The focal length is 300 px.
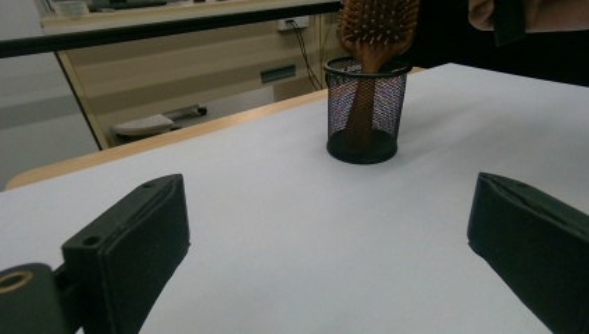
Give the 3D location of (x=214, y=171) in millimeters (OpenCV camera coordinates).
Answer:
(-90, 5, 337)

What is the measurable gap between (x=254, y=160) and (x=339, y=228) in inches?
5.80

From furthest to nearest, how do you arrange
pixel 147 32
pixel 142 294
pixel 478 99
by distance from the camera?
1. pixel 147 32
2. pixel 478 99
3. pixel 142 294

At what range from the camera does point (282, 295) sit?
0.648ft

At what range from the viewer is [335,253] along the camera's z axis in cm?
22.5

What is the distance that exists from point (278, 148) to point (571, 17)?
1.042 feet

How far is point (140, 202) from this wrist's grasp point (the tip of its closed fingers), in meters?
0.062

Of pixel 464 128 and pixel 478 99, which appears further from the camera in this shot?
pixel 478 99

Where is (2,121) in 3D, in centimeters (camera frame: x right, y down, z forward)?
(-102.2, -15.9, 104.7)

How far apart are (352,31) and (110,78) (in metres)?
1.210

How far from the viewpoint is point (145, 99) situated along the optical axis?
51.56 inches

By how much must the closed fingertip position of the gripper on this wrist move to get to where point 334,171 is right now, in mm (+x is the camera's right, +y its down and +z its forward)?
(32, -3, 208)

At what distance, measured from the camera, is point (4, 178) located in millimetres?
1115

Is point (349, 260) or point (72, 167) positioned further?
point (72, 167)

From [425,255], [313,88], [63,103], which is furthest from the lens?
[313,88]

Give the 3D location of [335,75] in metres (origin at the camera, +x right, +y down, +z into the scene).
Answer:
(0.040, -0.090, 0.297)

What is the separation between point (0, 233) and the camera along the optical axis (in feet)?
0.884

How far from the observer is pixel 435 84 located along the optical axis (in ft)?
1.793

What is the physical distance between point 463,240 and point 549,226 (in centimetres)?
18.2

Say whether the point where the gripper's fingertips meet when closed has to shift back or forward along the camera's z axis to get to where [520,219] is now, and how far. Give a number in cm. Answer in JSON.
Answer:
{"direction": "back", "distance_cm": 4.1}

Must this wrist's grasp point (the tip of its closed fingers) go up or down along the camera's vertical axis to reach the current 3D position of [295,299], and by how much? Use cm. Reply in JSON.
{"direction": "down", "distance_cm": 7.8}

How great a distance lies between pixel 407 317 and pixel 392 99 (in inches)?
7.87

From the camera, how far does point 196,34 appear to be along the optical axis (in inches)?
51.07

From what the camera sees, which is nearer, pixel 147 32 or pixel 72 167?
pixel 72 167

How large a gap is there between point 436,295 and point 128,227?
19.0 centimetres

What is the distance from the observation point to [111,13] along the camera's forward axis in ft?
3.574

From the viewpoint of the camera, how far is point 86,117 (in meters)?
1.198
